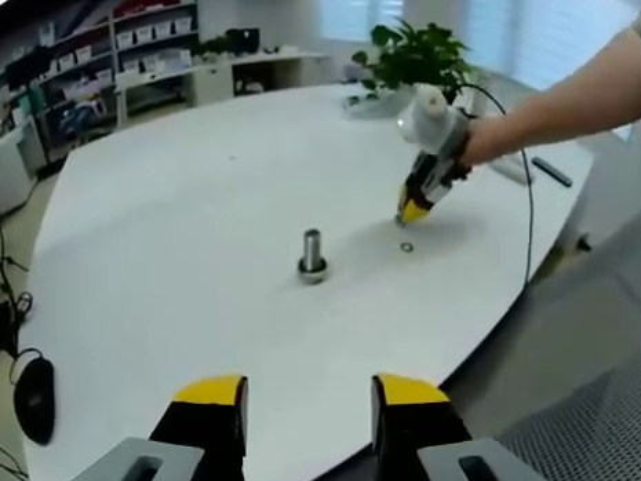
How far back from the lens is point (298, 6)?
~350.5 cm
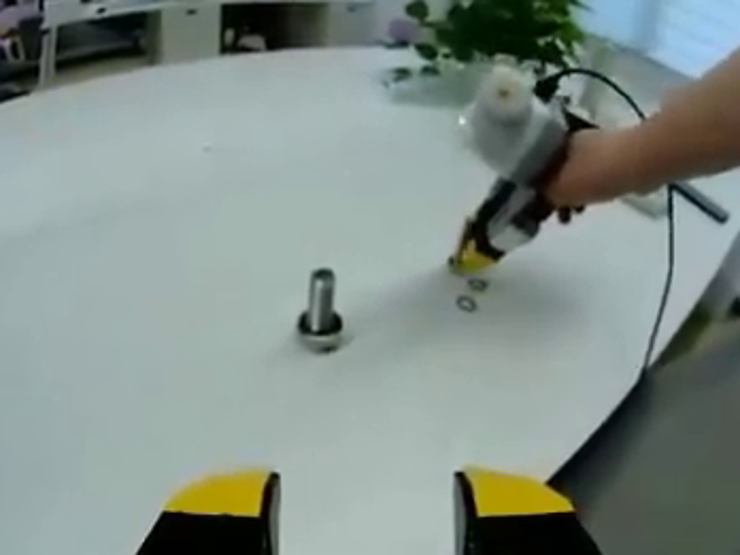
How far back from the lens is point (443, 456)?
~29.3 cm
